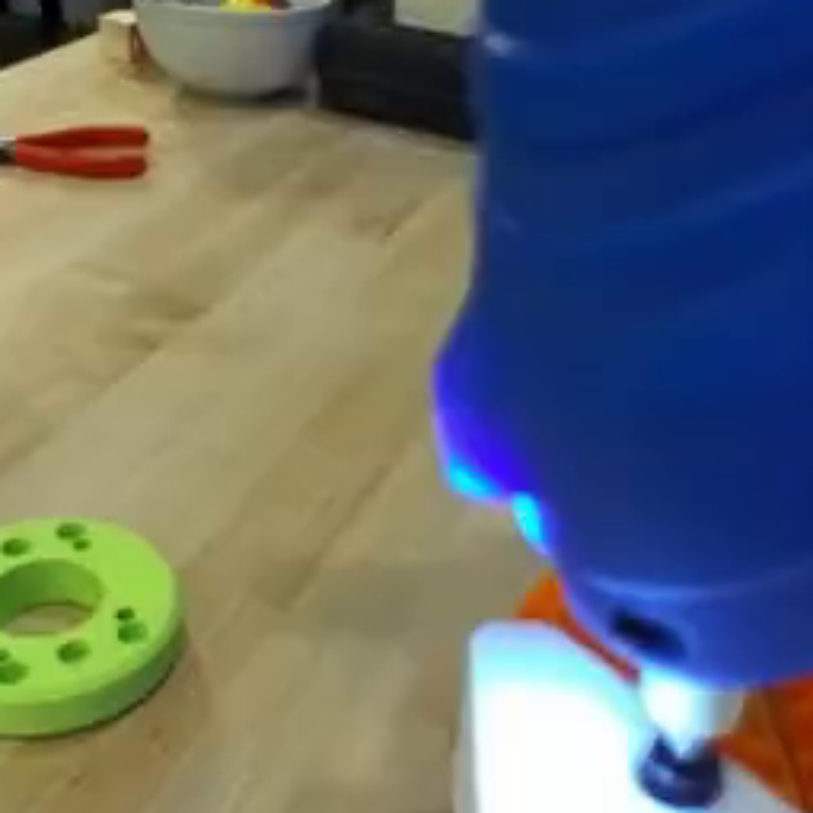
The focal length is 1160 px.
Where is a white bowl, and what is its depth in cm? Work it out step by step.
Position in the image: (237, 52)
Endpoints: (141, 27), (320, 27)
Span in the image = 320 - 141 = 179 px
Actual span: about 12.3 cm
Depth = focal length * actual span / span in the image = 1160 * 12.3 / 179 = 79.7 cm
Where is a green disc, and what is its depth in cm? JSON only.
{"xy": [17, 683], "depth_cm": 35.8}
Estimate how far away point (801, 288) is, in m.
0.094
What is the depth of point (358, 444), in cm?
50.4
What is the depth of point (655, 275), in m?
0.097
